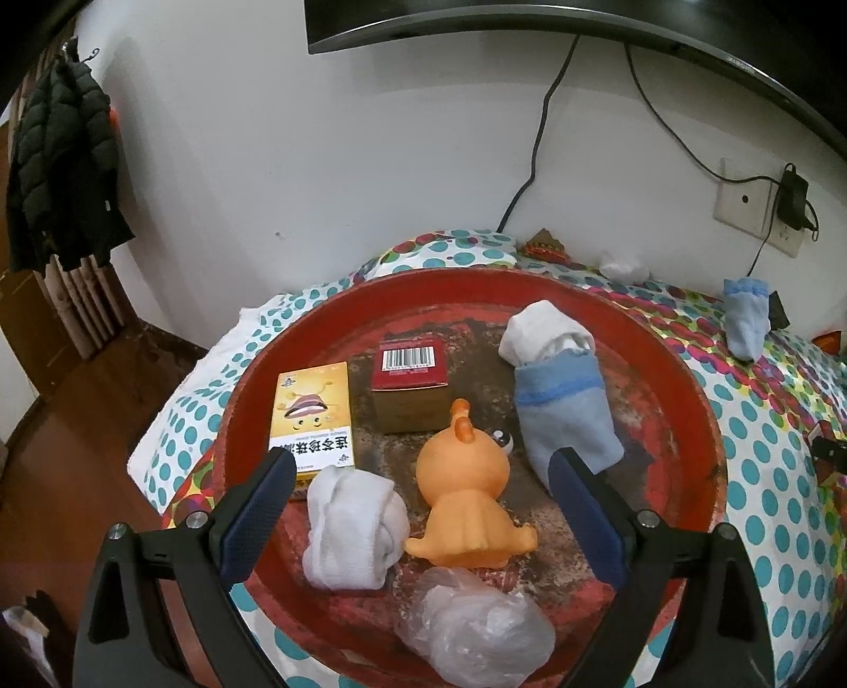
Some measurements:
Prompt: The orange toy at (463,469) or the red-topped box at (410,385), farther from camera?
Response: The red-topped box is further away.

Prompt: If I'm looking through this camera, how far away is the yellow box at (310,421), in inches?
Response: 7.2 in or so.

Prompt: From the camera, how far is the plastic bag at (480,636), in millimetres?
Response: 71 mm, roughly.

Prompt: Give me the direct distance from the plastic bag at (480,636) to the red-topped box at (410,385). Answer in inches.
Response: ~5.3 in

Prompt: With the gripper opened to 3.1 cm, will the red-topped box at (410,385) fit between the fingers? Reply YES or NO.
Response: NO

